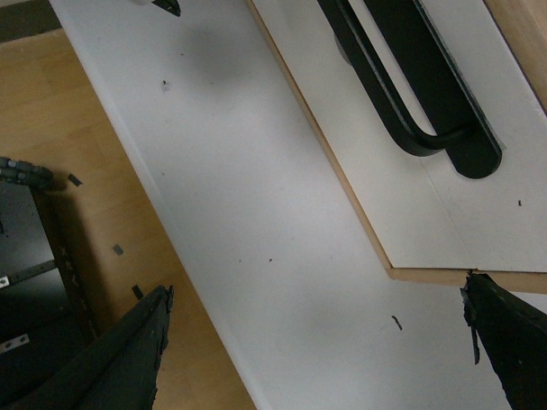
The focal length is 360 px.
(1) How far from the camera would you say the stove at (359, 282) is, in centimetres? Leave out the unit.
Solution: Not found.
(2) Find the depth of the handle at (381, 84). I need it in centimetres. Leave out the unit.
Solution: 18.0
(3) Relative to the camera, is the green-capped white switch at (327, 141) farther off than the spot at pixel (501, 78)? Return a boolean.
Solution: No green-capped white switch in this image.
